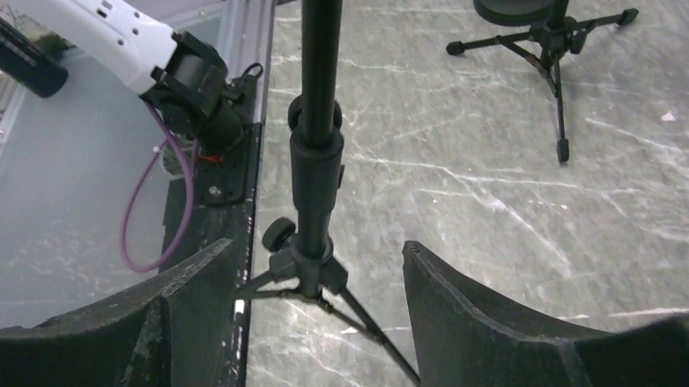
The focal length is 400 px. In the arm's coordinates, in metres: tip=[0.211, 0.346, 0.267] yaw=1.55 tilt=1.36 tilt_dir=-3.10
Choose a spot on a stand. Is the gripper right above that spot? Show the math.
Stand: pixel (302, 261)
Where the gripper would land: (407, 343)
Error right in the picture ≈ -0.028 m
Error up in the picture ≈ 0.015 m
Picture right, in the arm's axes = (cos(yaw), sin(yaw)) = (cos(1.55), sin(1.55)) = (0.021, 1.000)
Picture up, in the arm's axes = (-sin(yaw), cos(yaw)) = (-1.000, 0.021)
Move = error right × picture right + error up × picture up = -0.028 × (0.021, 1.000) + 0.015 × (-1.000, 0.021) = (-0.016, -0.028) m
Target = tip + move = (0.211, 0.346) + (-0.016, -0.028) = (0.195, 0.318) m
Distance to move = √((-0.016)² + (-0.028)²) = 0.032 m
Lined up (within 0.02 m)? 0.032 ≥ 0.02, so no
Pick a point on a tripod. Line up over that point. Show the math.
Tripod: pixel (560, 34)
Where the gripper would land: (407, 343)
Error right in the picture ≈ 0.178 m
Error up in the picture ≈ 0.264 m
Picture right, in the arm's axes = (cos(yaw), sin(yaw)) = (cos(1.55), sin(1.55)) = (0.021, 1.000)
Picture up, in the arm's axes = (-sin(yaw), cos(yaw)) = (-1.000, 0.021)
Move = error right × picture right + error up × picture up = 0.178 × (0.021, 1.000) + 0.264 × (-1.000, 0.021) = (-0.260, 0.184) m
Target = tip + move = (0.211, 0.346) + (-0.260, 0.184) = (-0.049, 0.530) m
Distance to move = √((-0.260)² + 0.184²) = 0.319 m
Lined up already (within 0.02 m)? 0.319 ≥ 0.02, so no
